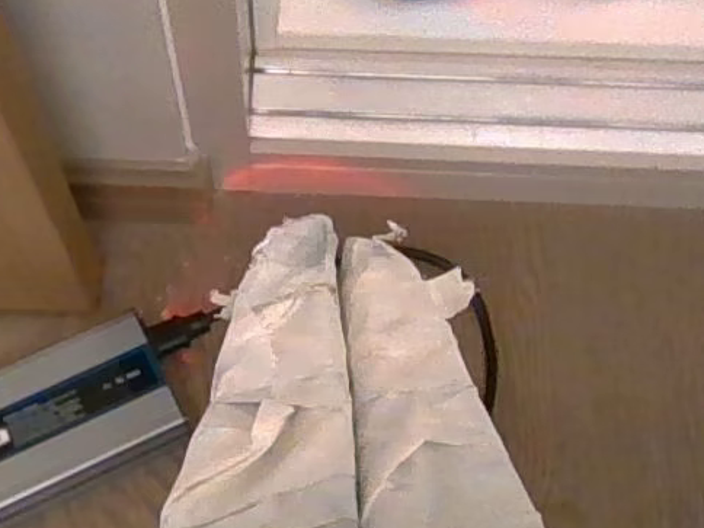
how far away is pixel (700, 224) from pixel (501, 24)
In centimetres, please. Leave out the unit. 24.6
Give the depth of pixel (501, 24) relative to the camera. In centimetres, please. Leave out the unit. 85.1
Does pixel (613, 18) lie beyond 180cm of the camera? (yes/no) No
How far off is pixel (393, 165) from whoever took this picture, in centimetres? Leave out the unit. 82.7
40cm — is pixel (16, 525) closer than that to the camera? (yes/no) No
